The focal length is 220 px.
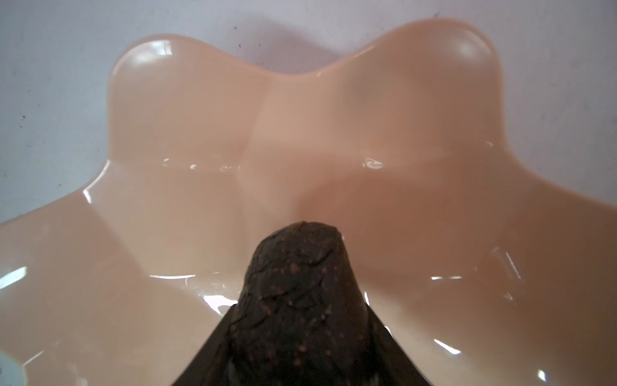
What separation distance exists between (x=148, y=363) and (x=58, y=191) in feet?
0.39

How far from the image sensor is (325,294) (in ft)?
0.24

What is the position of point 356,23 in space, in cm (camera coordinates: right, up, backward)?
(3.6, 9.5, -13.0)

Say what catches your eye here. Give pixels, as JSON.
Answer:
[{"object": "glossy fruit bowl", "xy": [206, 133]}]

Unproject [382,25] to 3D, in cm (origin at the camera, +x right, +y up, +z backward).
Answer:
(5.0, 9.2, -12.8)

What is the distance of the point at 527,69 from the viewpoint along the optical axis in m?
0.13

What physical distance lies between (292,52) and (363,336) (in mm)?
139

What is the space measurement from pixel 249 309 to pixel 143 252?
9.1 cm

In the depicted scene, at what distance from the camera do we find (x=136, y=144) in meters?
0.14

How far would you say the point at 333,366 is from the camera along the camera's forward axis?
0.06 meters

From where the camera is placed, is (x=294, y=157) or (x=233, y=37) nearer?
(x=294, y=157)

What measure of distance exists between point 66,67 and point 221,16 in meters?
0.11

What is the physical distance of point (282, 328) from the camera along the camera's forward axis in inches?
2.54

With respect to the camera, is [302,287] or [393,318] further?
[393,318]

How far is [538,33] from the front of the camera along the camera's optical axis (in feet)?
0.42

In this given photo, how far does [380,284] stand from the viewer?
115 millimetres

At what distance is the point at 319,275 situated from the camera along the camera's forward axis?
0.08 meters

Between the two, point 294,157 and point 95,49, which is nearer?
point 294,157
